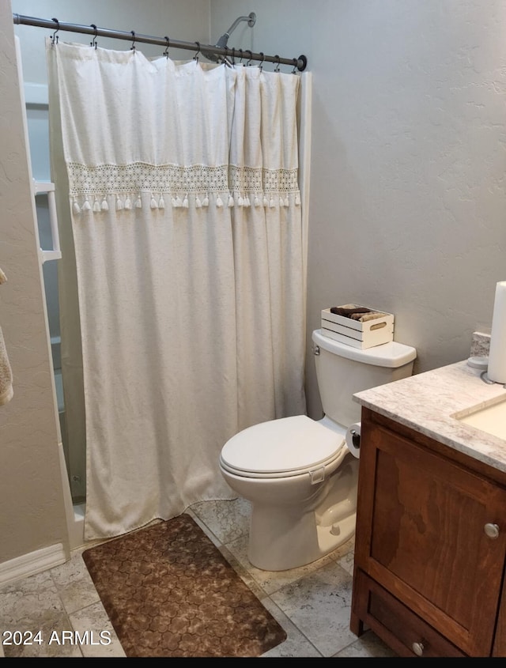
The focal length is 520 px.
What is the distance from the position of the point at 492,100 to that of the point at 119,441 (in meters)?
1.76

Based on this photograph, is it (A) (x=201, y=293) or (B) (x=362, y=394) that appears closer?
(B) (x=362, y=394)

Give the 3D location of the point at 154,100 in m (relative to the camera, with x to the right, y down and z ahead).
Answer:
(-0.36, -0.84, 1.88)

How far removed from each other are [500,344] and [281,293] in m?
1.08

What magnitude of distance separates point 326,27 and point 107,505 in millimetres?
2074

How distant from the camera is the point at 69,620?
1713mm

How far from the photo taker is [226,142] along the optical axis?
2051 millimetres

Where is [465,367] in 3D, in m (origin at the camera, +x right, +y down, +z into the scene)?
(0.67, 0.11, 1.66)

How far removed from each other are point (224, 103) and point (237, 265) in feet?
2.05

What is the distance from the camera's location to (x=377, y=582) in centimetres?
150

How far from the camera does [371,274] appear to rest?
80.3 inches

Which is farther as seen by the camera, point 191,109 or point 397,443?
point 191,109

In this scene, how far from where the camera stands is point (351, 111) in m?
2.00

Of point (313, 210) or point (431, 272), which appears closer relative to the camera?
point (431, 272)

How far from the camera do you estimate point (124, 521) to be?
7.02ft

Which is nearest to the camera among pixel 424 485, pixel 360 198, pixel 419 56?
pixel 424 485

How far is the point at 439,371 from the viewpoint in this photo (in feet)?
5.33

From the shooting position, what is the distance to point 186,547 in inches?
80.8

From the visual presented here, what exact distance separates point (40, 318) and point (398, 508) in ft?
4.18

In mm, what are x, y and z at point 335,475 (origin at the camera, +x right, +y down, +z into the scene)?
(324, 555, 2049)

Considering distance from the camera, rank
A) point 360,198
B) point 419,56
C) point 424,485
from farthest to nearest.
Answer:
point 360,198
point 419,56
point 424,485

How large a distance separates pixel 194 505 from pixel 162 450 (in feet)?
1.04

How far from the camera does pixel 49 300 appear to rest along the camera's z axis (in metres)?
2.44
